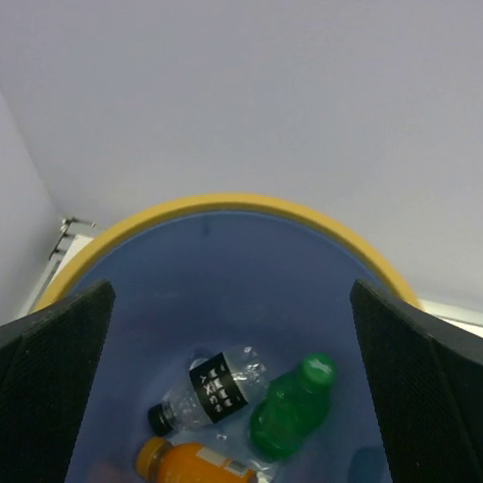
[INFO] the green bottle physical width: 5.8cm
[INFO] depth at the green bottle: 35.7cm
